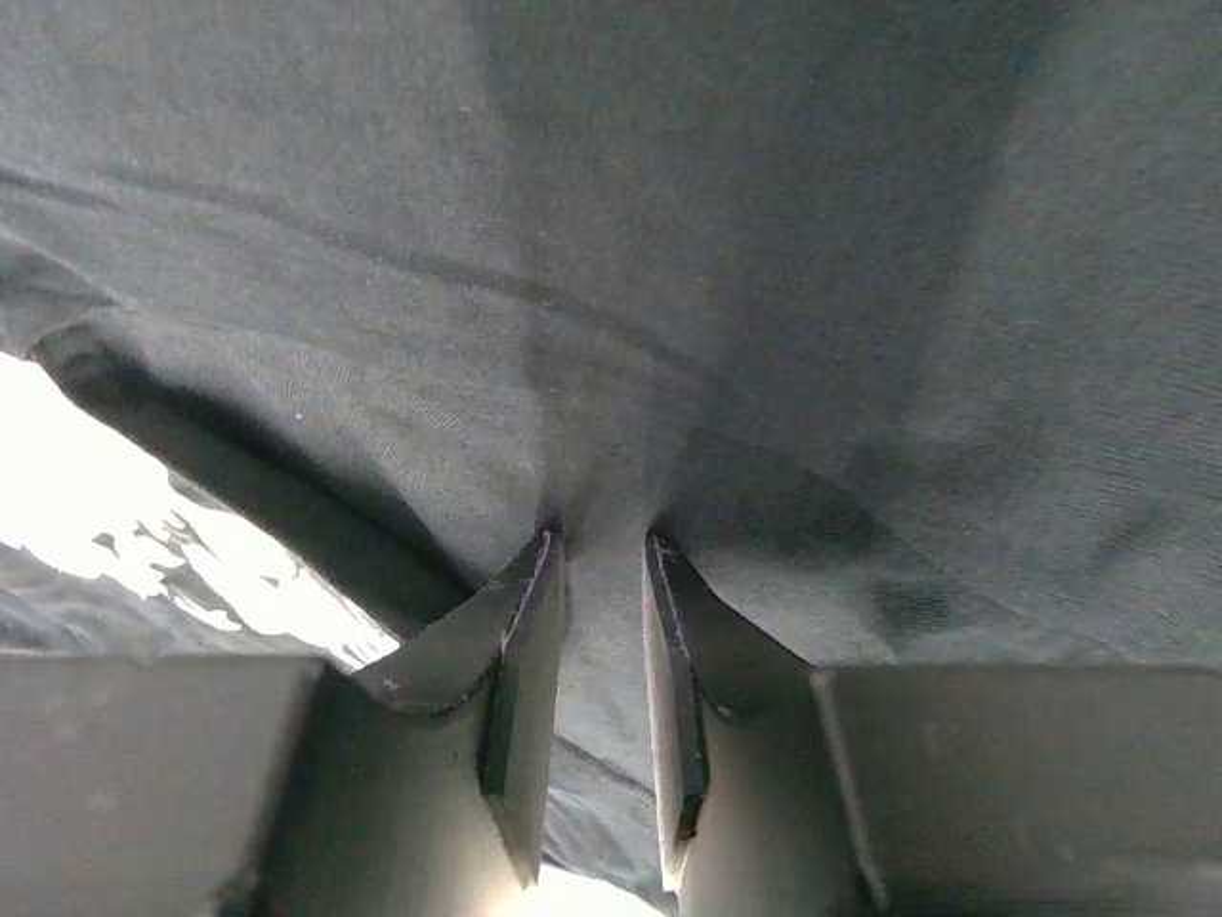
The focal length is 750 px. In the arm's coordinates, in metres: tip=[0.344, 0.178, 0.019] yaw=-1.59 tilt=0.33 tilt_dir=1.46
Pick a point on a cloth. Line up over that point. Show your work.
Cloth: at (829, 287)
Where the gripper would land: (602, 541)
Gap right in the image ≈ 0.030 m
Gap up in the image ≈ 0.068 m
Image right, in the arm's axes = (cos(yaw), sin(yaw)) = (cos(-1.59), sin(-1.59)) = (-0.019, -1.000)
Image up, in the arm's axes = (-sin(yaw), cos(yaw)) = (1.000, -0.019)
Move = gap right × image right + gap up × image up = 0.030 × (-0.019, -1.000) + 0.068 × (1.000, -0.019) = (0.067, -0.031) m
New position = tip + move = (0.344, 0.178) + (0.067, -0.031) = (0.411, 0.147) m
Length of the move = √(0.067² + (-0.031)²) = 0.074 m
Lined up already (within 0.02 m)? 0.074 ≥ 0.02, so no
